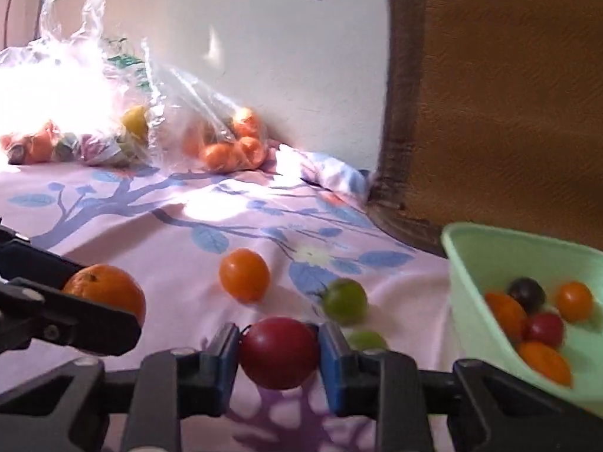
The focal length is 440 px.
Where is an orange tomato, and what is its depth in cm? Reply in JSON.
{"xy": [244, 274], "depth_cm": 25.6}
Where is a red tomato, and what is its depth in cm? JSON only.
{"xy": [279, 353], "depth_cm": 12.8}
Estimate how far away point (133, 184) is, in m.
0.40
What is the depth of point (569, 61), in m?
0.32
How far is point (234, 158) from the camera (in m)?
0.47
